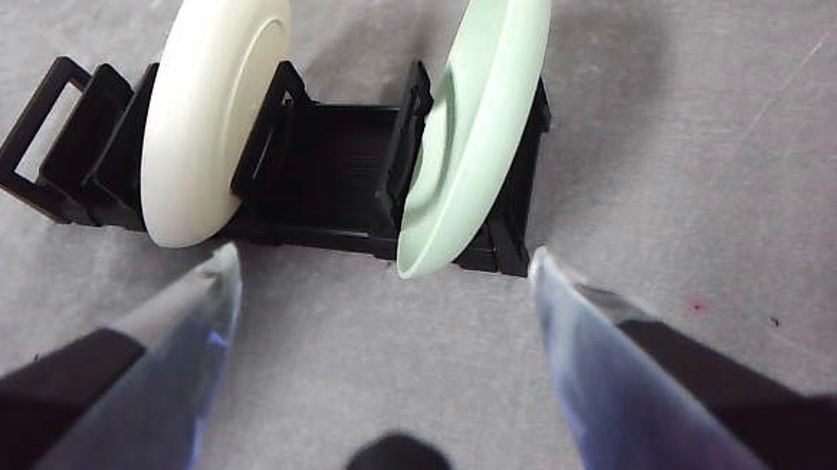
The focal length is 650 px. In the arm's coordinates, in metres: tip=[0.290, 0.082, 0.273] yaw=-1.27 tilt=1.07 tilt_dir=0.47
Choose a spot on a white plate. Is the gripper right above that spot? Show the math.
White plate: at (227, 43)
Going straight down, the gripper lands: below the image
Error right in the image: about -0.115 m
Error up in the image: about 0.192 m
Image right, in the arm's axes = (cos(yaw), sin(yaw)) = (cos(-1.27), sin(-1.27)) = (0.296, -0.955)
Image up, in the arm's axes = (-sin(yaw), cos(yaw)) = (0.955, 0.296)
Move = error right * image right + error up * image up = -0.115 * (0.296, -0.955) + 0.192 * (0.955, 0.296) = (0.149, 0.167) m
Goal = tip + move = (0.290, 0.082) + (0.149, 0.167) = (0.439, 0.249) m
Length of the move = sqrt(0.149^2 + 0.167^2) = 0.224 m
Lined up (within 0.02 m)? 0.224 >= 0.02, so no
